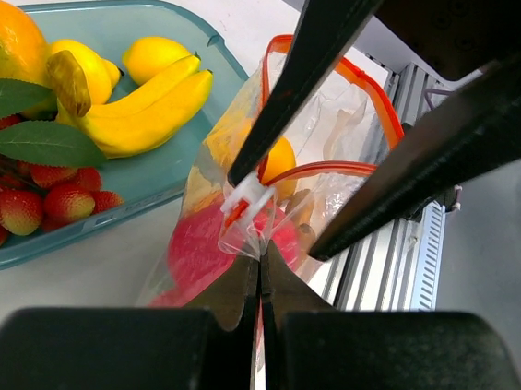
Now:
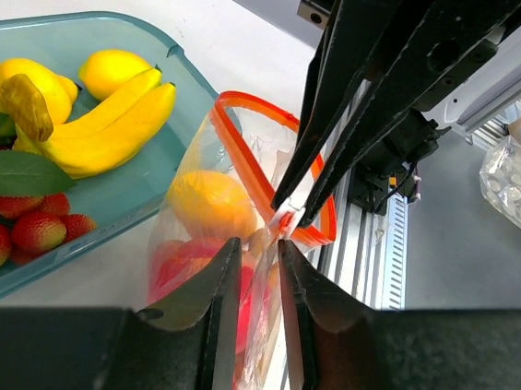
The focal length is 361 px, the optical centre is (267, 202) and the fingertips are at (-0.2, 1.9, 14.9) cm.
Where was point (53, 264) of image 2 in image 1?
[79, 234]
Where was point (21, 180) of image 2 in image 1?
[56, 150]
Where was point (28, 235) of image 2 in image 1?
[58, 205]
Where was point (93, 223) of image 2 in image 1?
[121, 200]
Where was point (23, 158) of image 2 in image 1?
[60, 130]
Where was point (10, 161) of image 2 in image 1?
[47, 132]
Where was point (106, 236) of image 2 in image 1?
[132, 212]
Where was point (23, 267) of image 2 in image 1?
[51, 233]
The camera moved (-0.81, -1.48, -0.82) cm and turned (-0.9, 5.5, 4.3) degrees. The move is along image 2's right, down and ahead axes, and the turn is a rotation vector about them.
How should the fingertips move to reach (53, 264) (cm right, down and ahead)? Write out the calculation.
Same point in image 1: (79, 234)
Lens distortion: small
With the camera's turn undone = (79, 234) rotated by (0.9, -5.5, -4.3) degrees = (36, 246)
Shift in y = 246 - 264 = -18 px
Pixels from centre = 246 - 202 = 44 px
Depth = (focal length * move down - pixels from centre * move ahead) / shift = (361 * (-1.48) - 44 * (-0.82)) / (-18) = (-534.28 - (-36.08)) / (-18) = -498.2 / (-18) = 27.7 cm
Right of the camera ≈ -16.6 cm
Down from the camera ≈ 4.8 cm
Offset = (right, down, depth) - fingertips = (-16.6, 4.8, 27.7) - (-0.2, 1.9, 14.9) = (-16.4, 2.9, 12.8) cm
Would closing now pinch that exact spot? no
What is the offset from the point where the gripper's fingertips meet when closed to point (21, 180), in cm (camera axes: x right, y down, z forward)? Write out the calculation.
Same point in image 1: (56, 150)
Lens distortion: small
With the camera's turn undone = (56, 150) rotated by (0.9, -5.5, -4.3) degrees = (2, 159)
Shift in y = 159 - 180 = -21 px
Pixels from centre = 159 - 202 = -43 px
Depth = (focal length * move down - pixels from centre * move ahead) / shift = (361 * (-1.48) - (-43) * (-0.82)) / (-21) = (-534.28 - 35.26) / (-21) = -569.54 / (-21) = 27.1 cm
Right of the camera ≈ -18.7 cm
Down from the camera ≈ -1.7 cm
Offset = (right, down, depth) - fingertips = (-18.7, -1.7, 27.1) - (-0.2, 1.9, 14.9) = (-18.5, -3.6, 12.2) cm
Would closing now pinch that exact spot? no
